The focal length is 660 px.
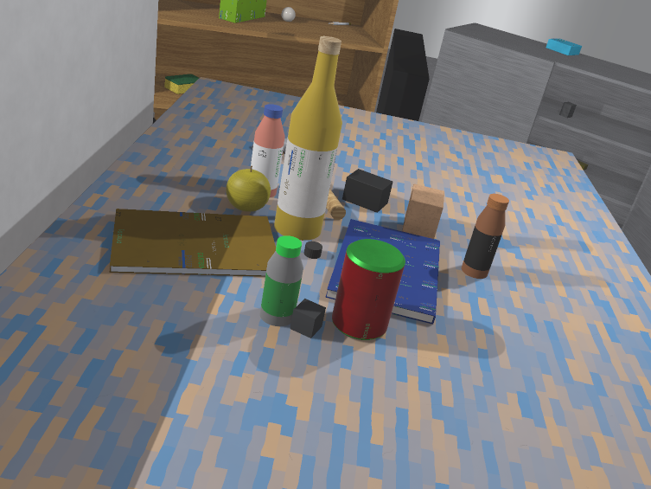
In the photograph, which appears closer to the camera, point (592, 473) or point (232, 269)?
point (592, 473)

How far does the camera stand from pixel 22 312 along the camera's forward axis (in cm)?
76.4

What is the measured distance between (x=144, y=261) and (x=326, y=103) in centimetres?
33.2

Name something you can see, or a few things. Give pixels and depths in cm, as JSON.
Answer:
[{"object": "cap", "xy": [313, 249], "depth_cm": 97.3}, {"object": "bottle", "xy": [282, 282], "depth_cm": 79.2}, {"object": "block", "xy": [308, 318], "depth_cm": 80.5}]

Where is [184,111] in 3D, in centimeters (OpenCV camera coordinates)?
(-30.3, -28.6, 141.4)

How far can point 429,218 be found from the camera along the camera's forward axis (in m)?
1.073

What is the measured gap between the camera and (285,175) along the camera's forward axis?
3.233 ft

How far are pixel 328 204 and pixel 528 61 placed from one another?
1078 mm

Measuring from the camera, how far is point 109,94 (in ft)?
4.528

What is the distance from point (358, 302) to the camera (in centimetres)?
80.0

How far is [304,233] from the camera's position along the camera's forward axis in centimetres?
101.6

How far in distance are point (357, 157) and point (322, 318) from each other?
23.49 inches

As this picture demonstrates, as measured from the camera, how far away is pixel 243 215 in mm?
1059

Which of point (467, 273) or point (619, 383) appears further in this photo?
point (467, 273)

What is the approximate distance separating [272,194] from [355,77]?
1.196 metres

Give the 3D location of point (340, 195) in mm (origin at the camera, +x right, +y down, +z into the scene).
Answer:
(27, -89, 1188)

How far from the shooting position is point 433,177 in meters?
1.336

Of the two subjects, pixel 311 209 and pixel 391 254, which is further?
pixel 311 209
